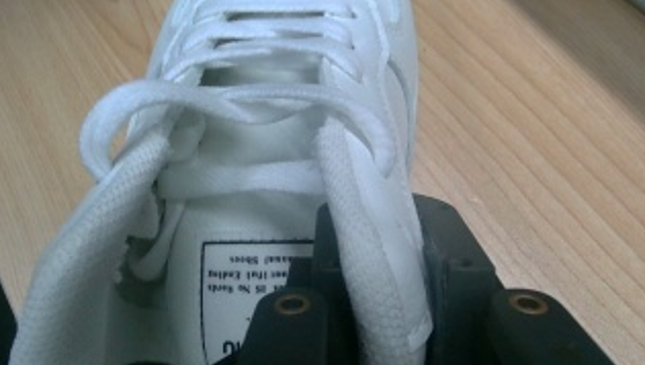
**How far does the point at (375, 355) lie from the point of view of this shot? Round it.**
7 cm

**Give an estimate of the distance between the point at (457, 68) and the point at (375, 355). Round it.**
16 cm

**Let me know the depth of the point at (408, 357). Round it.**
7 cm

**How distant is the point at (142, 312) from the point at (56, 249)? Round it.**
3 cm

